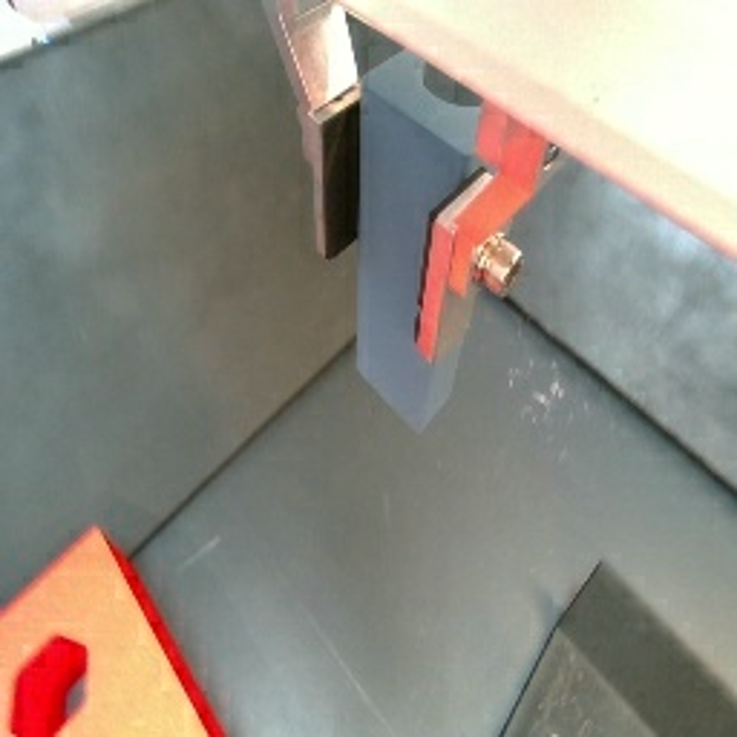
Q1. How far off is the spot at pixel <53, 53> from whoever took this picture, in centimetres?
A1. 24.7 centimetres

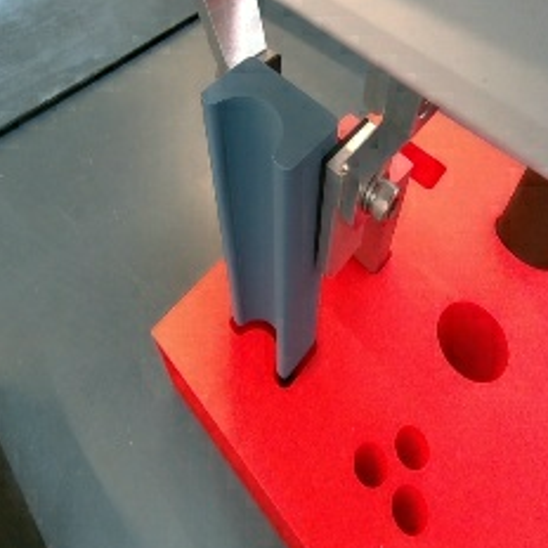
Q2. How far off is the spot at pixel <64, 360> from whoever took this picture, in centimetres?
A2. 23.9 centimetres

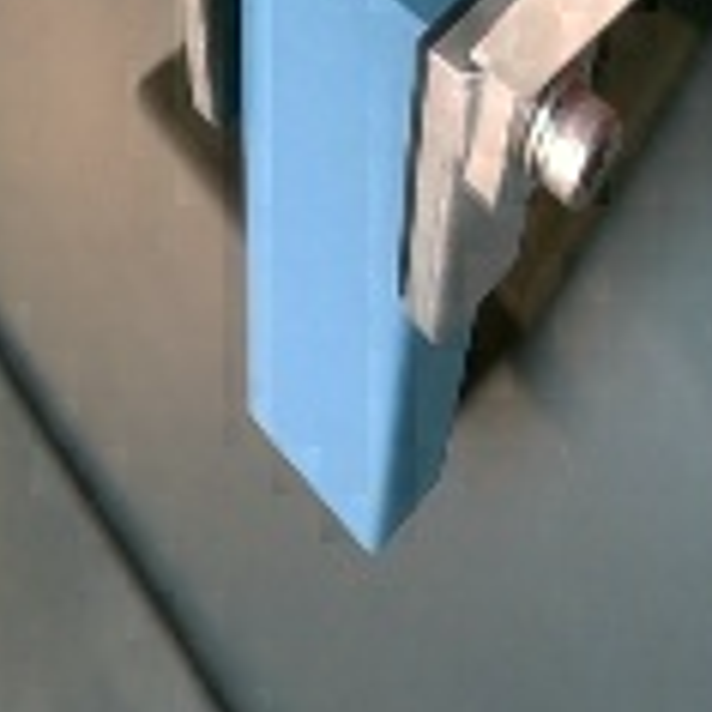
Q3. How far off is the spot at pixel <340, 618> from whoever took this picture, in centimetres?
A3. 30.4 centimetres

